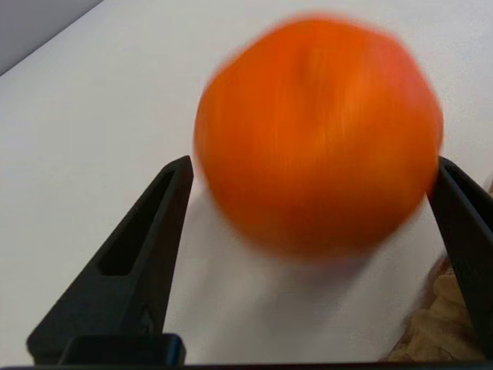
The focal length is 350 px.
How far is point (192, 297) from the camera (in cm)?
13.7
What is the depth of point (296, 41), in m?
0.085
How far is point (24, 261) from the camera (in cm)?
14.2
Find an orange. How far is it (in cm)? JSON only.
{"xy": [316, 139], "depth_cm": 7.7}
